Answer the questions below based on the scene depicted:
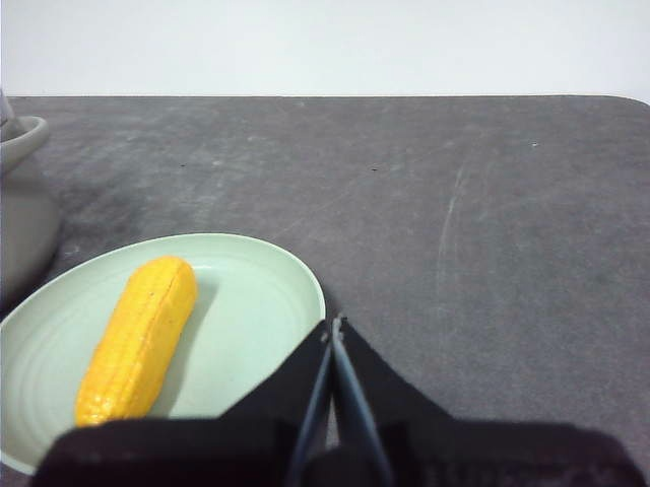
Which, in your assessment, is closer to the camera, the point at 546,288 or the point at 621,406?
the point at 621,406

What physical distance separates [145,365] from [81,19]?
73.5cm

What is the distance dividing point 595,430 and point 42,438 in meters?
0.28

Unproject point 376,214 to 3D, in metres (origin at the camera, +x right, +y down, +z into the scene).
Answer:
(0.040, -0.026, 0.428)

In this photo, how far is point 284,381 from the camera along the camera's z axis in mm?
91

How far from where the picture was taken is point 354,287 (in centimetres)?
34.0

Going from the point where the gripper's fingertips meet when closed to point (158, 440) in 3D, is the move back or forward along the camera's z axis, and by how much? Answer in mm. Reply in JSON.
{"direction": "back", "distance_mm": 80}

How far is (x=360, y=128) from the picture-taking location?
62.8 cm

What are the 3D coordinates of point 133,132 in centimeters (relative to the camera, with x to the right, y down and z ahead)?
(-28.1, -15.5, 64.8)

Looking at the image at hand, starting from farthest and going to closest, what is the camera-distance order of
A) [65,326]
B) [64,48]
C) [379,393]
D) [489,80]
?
[64,48], [489,80], [65,326], [379,393]

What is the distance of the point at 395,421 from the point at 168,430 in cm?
3.8

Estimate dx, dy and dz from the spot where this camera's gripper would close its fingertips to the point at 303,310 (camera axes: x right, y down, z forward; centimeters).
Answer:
(-2.0, 2.0, 16.9)

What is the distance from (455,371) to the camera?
0.27 metres

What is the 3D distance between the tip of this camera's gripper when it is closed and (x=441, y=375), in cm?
15.8

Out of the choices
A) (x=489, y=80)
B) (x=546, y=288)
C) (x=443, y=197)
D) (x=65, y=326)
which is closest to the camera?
(x=65, y=326)

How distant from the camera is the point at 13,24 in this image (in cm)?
76.9

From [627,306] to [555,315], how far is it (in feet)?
0.17

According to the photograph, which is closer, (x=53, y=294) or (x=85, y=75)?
(x=53, y=294)

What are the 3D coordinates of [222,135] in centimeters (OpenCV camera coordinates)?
(-15.0, -14.6, 62.6)

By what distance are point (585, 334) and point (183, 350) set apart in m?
0.25

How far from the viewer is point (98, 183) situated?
20.08 inches

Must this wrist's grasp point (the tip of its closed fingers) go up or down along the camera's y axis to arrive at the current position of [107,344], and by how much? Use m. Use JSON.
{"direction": "down", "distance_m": 0.029}

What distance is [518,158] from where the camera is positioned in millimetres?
518

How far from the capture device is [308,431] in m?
0.09

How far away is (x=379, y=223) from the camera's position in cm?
41.4

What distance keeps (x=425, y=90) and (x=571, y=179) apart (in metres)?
0.34
